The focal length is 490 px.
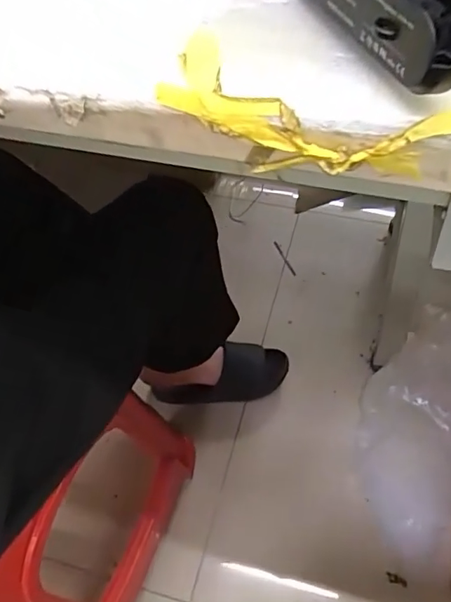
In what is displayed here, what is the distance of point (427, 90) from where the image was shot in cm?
14.6

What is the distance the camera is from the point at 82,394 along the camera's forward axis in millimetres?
376

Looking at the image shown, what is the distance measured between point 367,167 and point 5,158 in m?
0.619

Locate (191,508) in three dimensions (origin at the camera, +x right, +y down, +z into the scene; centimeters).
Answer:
(-5.4, 33.4, 82.1)

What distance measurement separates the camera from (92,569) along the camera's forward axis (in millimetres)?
776

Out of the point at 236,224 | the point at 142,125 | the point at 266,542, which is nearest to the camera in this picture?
the point at 142,125

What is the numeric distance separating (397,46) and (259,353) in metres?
0.773

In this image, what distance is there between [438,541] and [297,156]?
704 millimetres

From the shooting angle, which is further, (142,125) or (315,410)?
(315,410)

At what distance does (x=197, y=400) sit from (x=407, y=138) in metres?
0.766

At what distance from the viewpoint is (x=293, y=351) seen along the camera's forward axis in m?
0.942

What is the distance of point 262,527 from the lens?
0.797m

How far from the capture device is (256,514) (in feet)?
2.659

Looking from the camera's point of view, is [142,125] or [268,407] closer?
[142,125]

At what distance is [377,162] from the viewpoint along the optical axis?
165mm

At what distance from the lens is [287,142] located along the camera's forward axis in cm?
17.0

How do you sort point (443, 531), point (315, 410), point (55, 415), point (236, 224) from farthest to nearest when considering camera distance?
1. point (236, 224)
2. point (315, 410)
3. point (443, 531)
4. point (55, 415)

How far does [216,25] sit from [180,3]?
5.86 inches

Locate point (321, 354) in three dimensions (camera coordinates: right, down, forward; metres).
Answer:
(0.183, 0.102, 0.936)

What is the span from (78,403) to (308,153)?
28.0 centimetres

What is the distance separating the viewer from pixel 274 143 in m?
0.171

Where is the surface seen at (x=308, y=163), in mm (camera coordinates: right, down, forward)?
(30, -50, 176)
